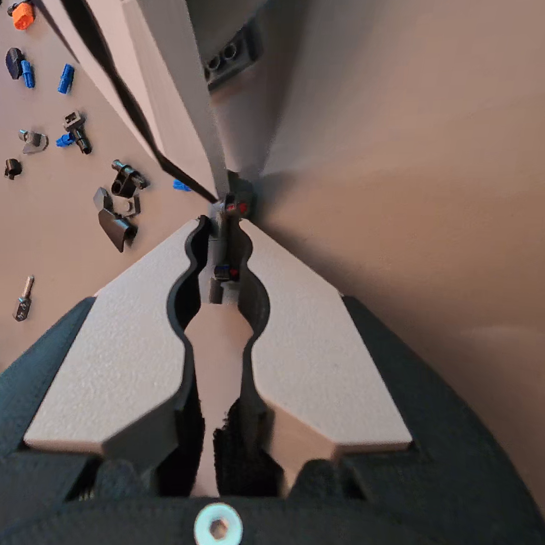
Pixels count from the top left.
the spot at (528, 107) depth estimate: 112 mm
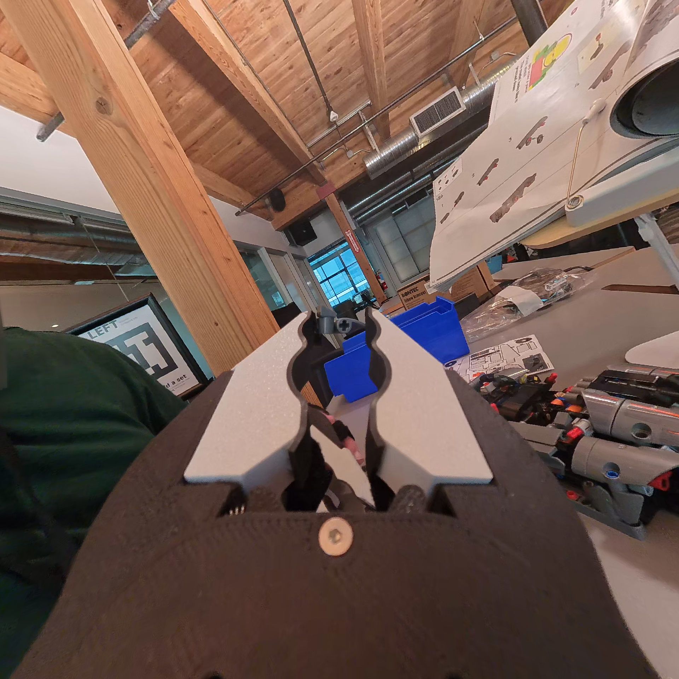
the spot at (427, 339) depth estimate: 542 mm
